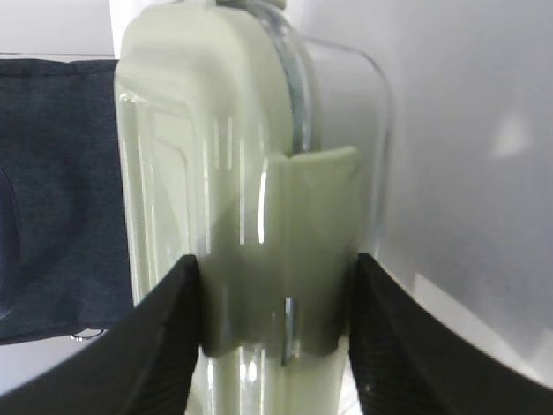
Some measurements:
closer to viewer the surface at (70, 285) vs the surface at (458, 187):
the surface at (458, 187)
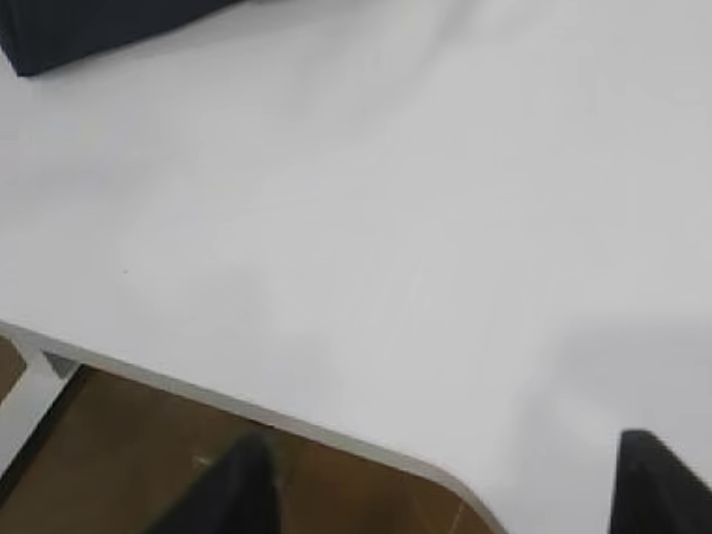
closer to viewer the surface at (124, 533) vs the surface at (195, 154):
the surface at (195, 154)
